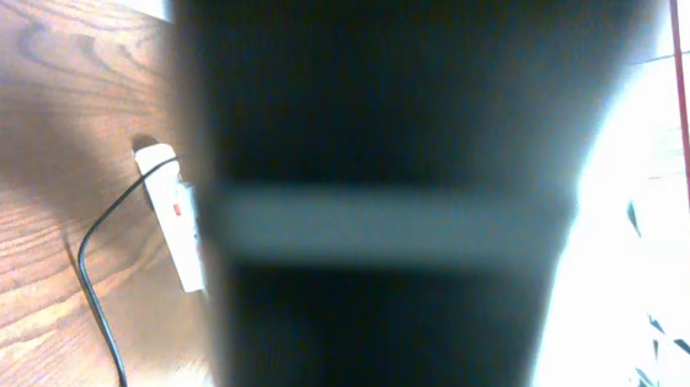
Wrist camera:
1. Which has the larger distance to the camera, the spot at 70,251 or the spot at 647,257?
The spot at 647,257.
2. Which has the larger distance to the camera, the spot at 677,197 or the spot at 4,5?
The spot at 677,197.
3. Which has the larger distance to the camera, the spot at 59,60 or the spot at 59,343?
The spot at 59,60.
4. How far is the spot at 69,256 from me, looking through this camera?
~0.373 m.
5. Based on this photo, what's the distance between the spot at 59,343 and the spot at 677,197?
~3.560 m.
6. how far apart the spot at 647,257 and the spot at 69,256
~3.528 m.
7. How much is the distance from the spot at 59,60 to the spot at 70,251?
~0.207 m.
